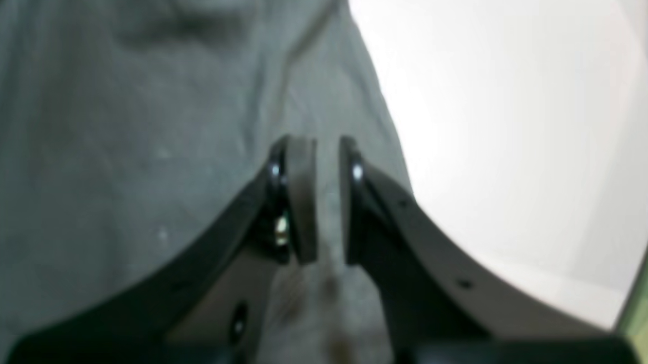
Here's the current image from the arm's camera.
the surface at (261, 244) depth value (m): 0.083
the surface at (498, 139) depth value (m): 0.227
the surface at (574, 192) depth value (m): 0.267
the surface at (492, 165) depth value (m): 0.225
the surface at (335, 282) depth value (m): 0.176
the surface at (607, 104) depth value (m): 0.287
